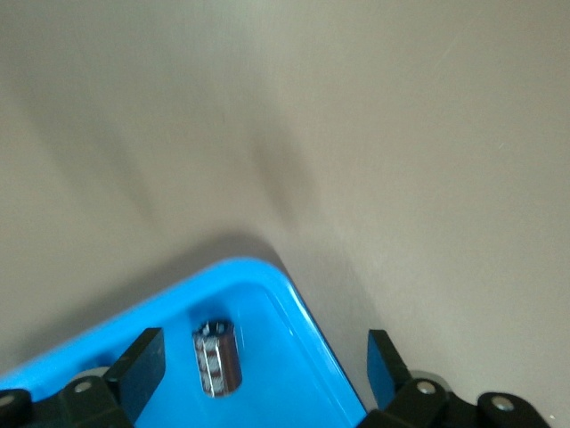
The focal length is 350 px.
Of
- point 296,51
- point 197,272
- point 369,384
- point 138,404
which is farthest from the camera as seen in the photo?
point 369,384

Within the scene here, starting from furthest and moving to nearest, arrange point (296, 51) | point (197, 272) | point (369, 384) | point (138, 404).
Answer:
point (369, 384) → point (197, 272) → point (296, 51) → point (138, 404)

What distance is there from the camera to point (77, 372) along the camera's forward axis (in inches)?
10.28

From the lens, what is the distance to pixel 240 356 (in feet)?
0.854

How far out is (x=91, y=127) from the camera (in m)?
0.229

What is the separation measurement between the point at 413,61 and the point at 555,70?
0.322ft

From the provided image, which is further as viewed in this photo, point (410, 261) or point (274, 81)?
point (410, 261)

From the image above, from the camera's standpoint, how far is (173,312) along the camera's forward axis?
0.219 m

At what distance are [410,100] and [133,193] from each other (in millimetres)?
200

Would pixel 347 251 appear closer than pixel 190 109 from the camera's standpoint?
No

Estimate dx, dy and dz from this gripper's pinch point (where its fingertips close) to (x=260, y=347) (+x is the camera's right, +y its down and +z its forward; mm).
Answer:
(-10, 35, 95)

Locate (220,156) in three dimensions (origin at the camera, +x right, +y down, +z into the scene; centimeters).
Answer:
(-4.6, -4.2, 23.6)

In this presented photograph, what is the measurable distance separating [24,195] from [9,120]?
5.0 cm

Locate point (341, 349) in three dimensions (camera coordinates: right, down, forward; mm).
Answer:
(42, 103, 268)

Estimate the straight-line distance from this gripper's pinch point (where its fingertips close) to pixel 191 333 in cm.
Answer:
10.5

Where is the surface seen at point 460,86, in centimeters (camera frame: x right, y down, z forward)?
(11.7, -8.9, 23.2)

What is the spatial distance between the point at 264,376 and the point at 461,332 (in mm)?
158

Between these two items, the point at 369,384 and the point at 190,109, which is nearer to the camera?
the point at 190,109

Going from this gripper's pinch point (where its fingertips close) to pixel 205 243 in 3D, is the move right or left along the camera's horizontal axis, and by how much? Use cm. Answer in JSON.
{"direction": "left", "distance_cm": 4.9}

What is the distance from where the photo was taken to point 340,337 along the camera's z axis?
0.266 metres

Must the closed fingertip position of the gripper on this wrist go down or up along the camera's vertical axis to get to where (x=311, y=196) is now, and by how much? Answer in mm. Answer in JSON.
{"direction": "up", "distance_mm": 77}

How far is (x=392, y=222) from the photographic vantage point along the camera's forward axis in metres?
0.249

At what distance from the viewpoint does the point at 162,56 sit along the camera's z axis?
22.2cm

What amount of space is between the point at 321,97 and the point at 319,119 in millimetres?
15

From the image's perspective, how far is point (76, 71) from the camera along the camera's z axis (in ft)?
0.729

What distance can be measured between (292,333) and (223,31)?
0.703 ft

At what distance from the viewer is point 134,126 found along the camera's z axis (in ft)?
0.755
